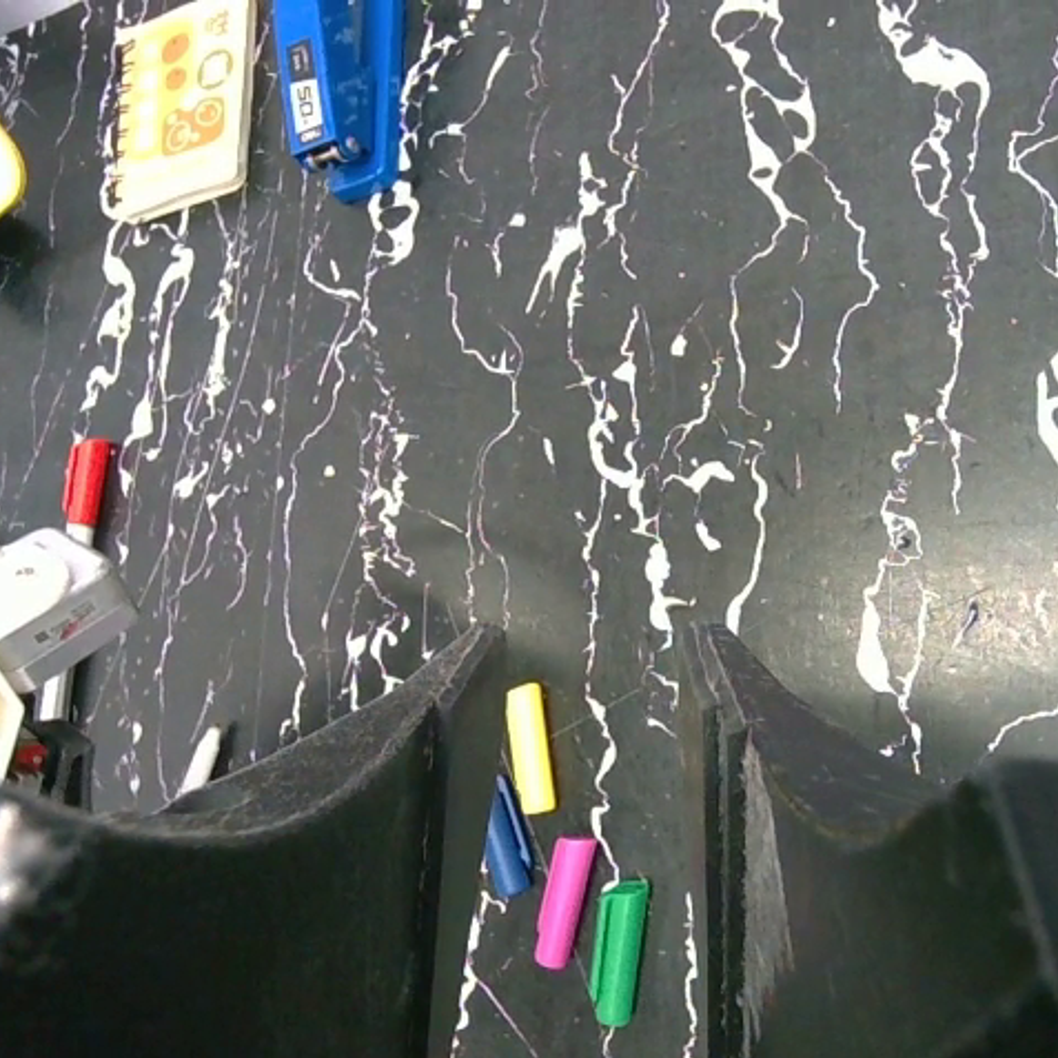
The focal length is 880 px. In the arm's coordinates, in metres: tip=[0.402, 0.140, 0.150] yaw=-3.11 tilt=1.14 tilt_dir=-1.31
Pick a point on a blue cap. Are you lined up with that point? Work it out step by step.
Blue cap: pixel (506, 843)
Where the gripper would land if lowered straight down: (791, 674)
Error right in the image ≈ -0.096 m
Error up in the image ≈ -0.053 m
Image right, in the arm's axes = (cos(yaw), sin(yaw)) = (cos(-3.11), sin(-3.11)) = (-1.000, -0.032)
Image up, in the arm's axes = (-sin(yaw), cos(yaw)) = (0.032, -1.000)
Move = error right × image right + error up × image up = -0.096 × (-1.000, -0.032) + (-0.053) × (0.032, -1.000) = (0.094, 0.056) m
Target = tip + move = (0.402, 0.140) + (0.094, 0.056) = (0.496, 0.196) m
Length of the move = √(0.094² + 0.056²) = 0.109 m
Lined up (within 0.02 m)? 0.109 ≥ 0.02, so no
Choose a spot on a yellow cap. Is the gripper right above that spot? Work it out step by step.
Yellow cap: pixel (526, 699)
Where the gripper would land if lowered straight down: (791, 674)
Error right in the image ≈ -0.088 m
Error up in the image ≈ -0.006 m
Image right, in the arm's axes = (cos(yaw), sin(yaw)) = (cos(-3.11), sin(-3.11)) = (-1.000, -0.032)
Image up, in the arm's axes = (-sin(yaw), cos(yaw)) = (0.032, -1.000)
Move = error right × image right + error up × image up = -0.088 × (-1.000, -0.032) + (-0.006) × (0.032, -1.000) = (0.088, 0.009) m
Target = tip + move = (0.402, 0.140) + (0.088, 0.009) = (0.490, 0.149) m
Length of the move = √(0.088² + 0.009²) = 0.088 m
Lined up (within 0.02 m)? 0.088 ≥ 0.02, so no
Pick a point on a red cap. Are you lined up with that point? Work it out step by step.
Red cap: pixel (87, 471)
Where the gripper would land if lowered straight down: (791, 674)
Error right in the image ≈ -0.322 m
Error up in the image ≈ 0.099 m
Image right, in the arm's axes = (cos(yaw), sin(yaw)) = (cos(-3.11), sin(-3.11)) = (-1.000, -0.032)
Image up, in the arm's axes = (-sin(yaw), cos(yaw)) = (0.032, -1.000)
Move = error right × image right + error up × image up = -0.322 × (-1.000, -0.032) + 0.099 × (0.032, -1.000) = (0.325, -0.089) m
Target = tip + move = (0.402, 0.140) + (0.325, -0.089) = (0.727, 0.051) m
Length of the move = √(0.325² + (-0.089)²) = 0.337 m
Lined up (within 0.02 m)? 0.337 ≥ 0.02, so no
